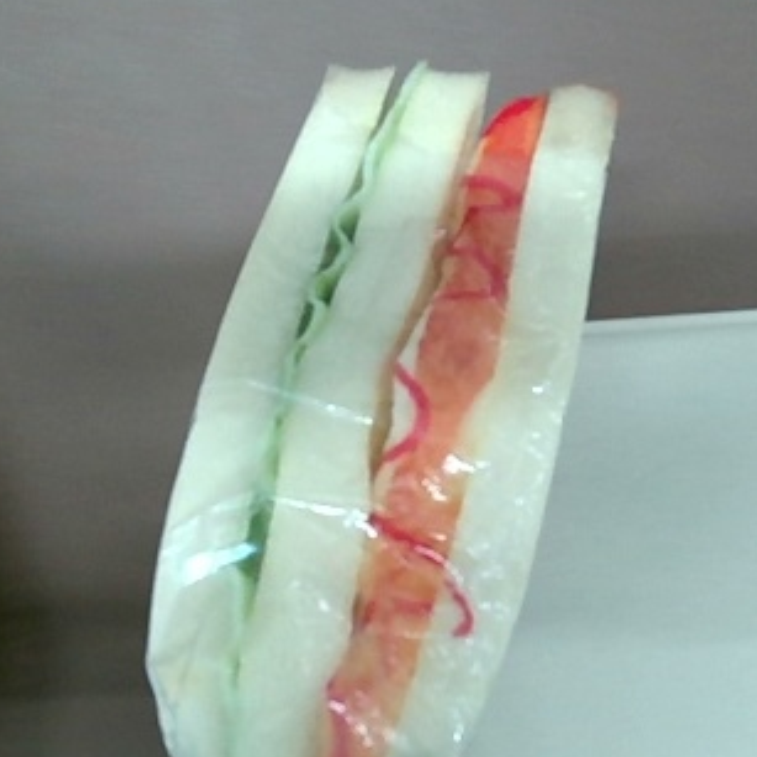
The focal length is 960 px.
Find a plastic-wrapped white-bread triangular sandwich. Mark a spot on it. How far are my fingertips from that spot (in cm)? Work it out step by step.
Where the fingertips would meet: pixel (330, 721), depth ≈ 16.3 cm
Plastic-wrapped white-bread triangular sandwich: pixel (363, 477), depth ≈ 11.4 cm
Forward = object depth - fingertip depth = 11.4 - 16.3 = -4.9 cm
Right of the fingertips ≈ 0.8 cm
Down from the fingertips ≈ -4.5 cm
Distance = √(forward² + right² + down²) = √((-4.9)² + 0.8² + (-4.5)²) = 6.7 cm
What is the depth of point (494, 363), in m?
0.12
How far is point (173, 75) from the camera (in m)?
0.24
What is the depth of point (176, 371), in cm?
26.3
